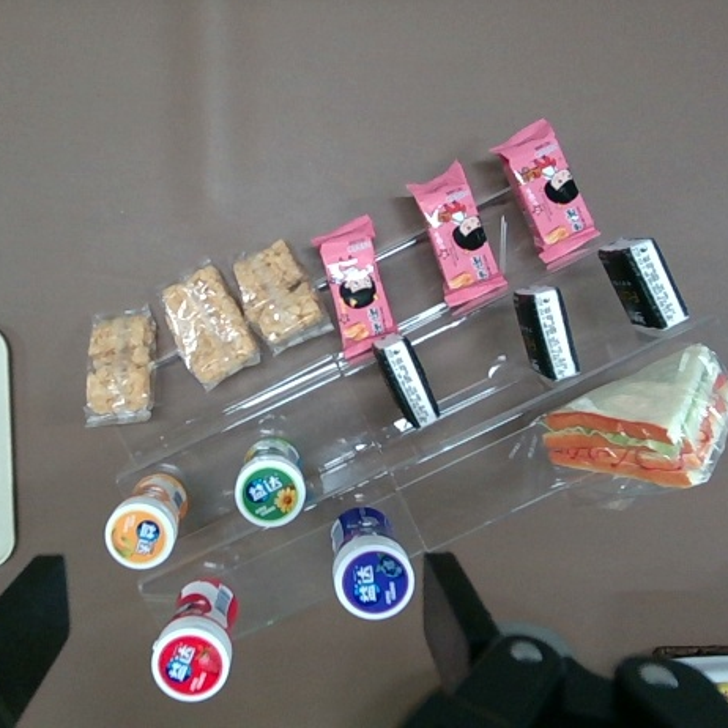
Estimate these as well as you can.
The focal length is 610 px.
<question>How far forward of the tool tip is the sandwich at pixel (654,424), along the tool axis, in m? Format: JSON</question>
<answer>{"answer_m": 0.234}</answer>
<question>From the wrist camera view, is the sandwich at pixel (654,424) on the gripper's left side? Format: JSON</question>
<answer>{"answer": false}</answer>
